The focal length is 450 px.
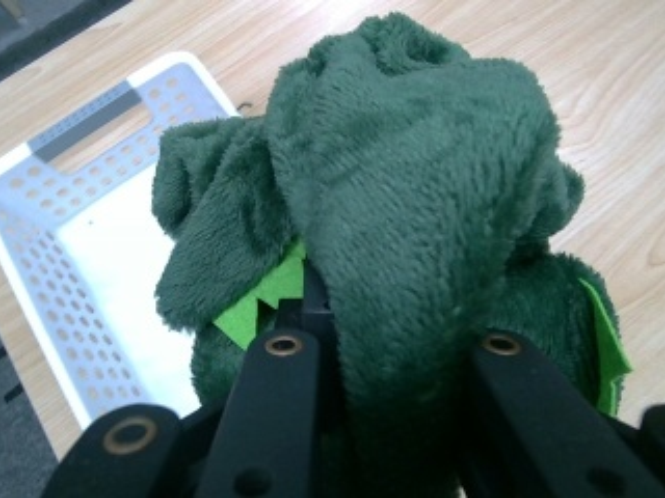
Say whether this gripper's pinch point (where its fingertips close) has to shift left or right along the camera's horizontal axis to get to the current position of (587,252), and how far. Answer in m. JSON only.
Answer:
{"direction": "right", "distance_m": 0.173}

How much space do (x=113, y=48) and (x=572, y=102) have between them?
1.312ft

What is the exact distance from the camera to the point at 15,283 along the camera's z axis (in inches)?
10.24

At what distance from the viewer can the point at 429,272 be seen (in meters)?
0.069

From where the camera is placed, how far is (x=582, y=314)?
0.327ft

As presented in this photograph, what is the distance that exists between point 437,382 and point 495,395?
12 mm

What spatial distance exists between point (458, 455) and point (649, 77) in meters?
0.404

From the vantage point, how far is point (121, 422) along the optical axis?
60 millimetres

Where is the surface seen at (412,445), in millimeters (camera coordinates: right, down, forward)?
(13, 33, 76)

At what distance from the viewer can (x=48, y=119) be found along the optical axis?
38.7cm

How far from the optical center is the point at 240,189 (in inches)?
3.91

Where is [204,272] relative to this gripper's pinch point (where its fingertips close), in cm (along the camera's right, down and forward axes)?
(-3.6, -0.2, -1.1)

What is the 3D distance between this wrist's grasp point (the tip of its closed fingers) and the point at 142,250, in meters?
0.275

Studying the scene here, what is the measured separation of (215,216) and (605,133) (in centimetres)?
35.2

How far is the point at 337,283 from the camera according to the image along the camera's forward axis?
0.072 m

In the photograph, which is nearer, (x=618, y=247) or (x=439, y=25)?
(x=618, y=247)

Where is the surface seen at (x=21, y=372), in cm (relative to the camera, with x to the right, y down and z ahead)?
(-22.5, 9.0, 31.8)

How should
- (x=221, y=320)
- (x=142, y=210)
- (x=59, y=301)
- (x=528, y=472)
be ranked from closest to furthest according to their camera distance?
(x=528, y=472) < (x=221, y=320) < (x=59, y=301) < (x=142, y=210)

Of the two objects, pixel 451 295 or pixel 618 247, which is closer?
pixel 451 295

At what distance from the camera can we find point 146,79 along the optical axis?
301 millimetres

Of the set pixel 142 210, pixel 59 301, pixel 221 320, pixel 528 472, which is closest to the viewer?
pixel 528 472

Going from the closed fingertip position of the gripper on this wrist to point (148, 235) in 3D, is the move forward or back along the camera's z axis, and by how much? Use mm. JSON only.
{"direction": "forward", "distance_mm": 232}

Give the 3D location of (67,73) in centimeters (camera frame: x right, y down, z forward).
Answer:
(-24.1, -16.0, 40.1)

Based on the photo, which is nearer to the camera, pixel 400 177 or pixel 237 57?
pixel 400 177

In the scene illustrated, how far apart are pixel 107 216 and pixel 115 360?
0.119m

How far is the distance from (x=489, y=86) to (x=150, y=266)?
1.015 ft

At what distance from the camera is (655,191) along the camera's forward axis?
13.10 inches
